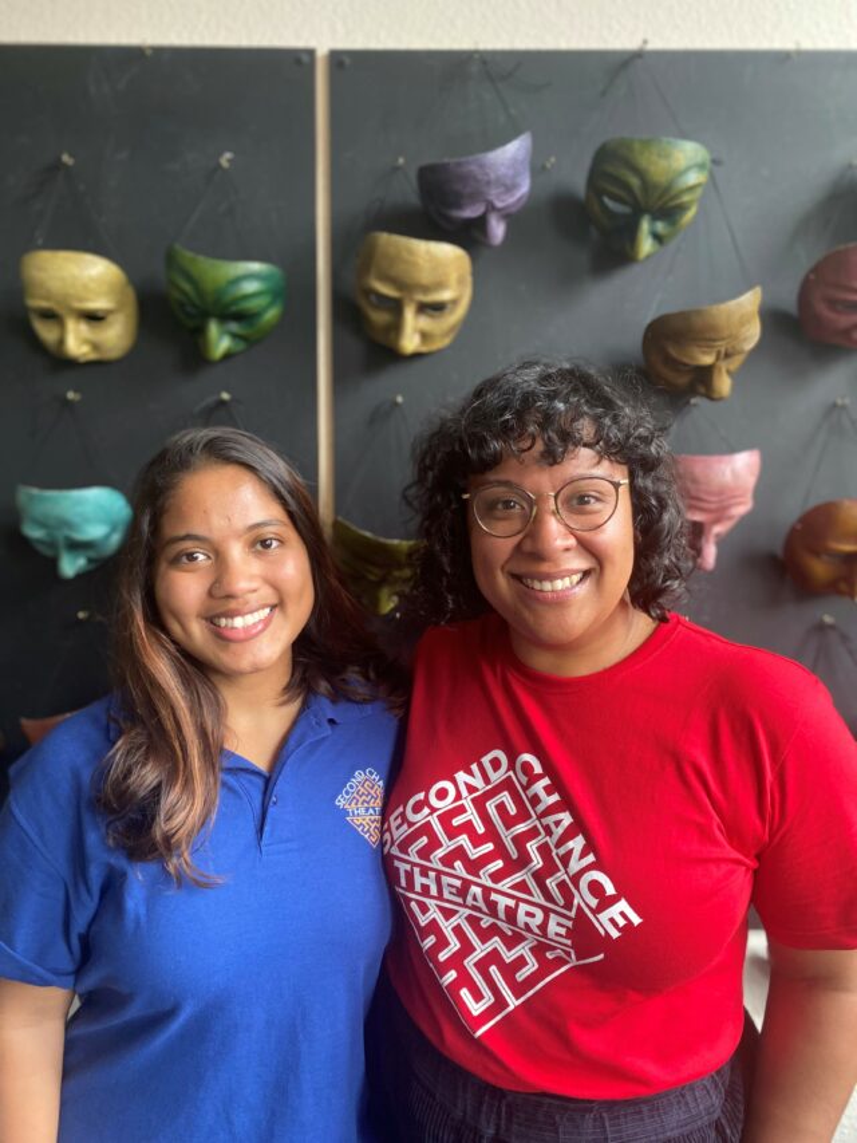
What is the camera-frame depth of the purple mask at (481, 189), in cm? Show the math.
Opposite edges: (495, 147), (494, 247)
Physical span across the line of sight ≈ 14.9 cm
Span in the image = √((495 − 494)² + (247 − 147)²) = 100 px
Focal length ≈ 770 px
Distance = focal length × physical span / span in the image = 770 × 14.9 / 100 = 114.7 cm
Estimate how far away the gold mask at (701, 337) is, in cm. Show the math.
Opposite edges: (641, 340), (759, 340)
Physical span across the line of sight ≈ 18.1 cm
Span in the image = 759 − 641 = 118 px
Distance = focal length × physical span / span in the image = 770 × 18.1 / 118 = 118.1 cm
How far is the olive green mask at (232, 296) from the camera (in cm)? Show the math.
Opposite edges: (167, 293), (285, 293)
Physical span across the line of sight ≈ 18.0 cm
Span in the image = 285 − 167 = 118 px
Distance = focal length × physical span / span in the image = 770 × 18.0 / 118 = 117.5 cm
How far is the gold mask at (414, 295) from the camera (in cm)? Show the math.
Opposite edges: (408, 236), (408, 357)
Physical span across the line of sight ≈ 18.4 cm
Span in the image = 357 − 236 = 121 px
Distance = focal length × physical span / span in the image = 770 × 18.4 / 121 = 117.1 cm
